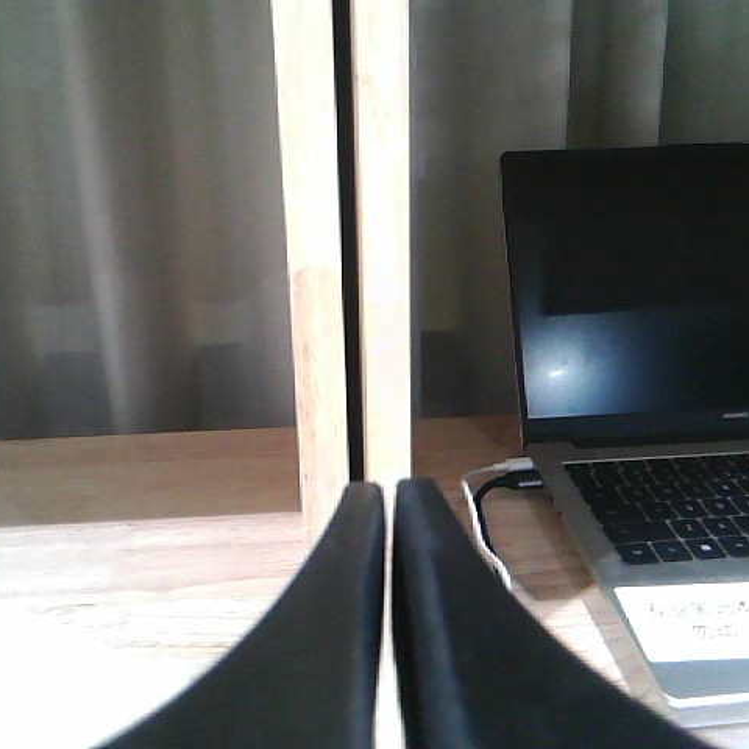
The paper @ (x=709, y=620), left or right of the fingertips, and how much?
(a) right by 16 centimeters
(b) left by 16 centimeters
(a)

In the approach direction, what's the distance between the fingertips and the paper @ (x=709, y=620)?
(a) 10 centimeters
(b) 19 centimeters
(b)

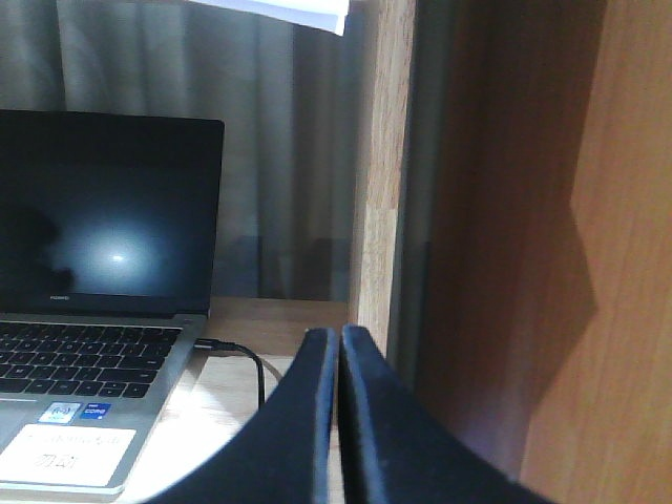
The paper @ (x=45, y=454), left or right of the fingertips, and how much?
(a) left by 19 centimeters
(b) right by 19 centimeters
(a)

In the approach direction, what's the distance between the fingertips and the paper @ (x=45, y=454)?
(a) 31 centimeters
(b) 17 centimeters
(b)

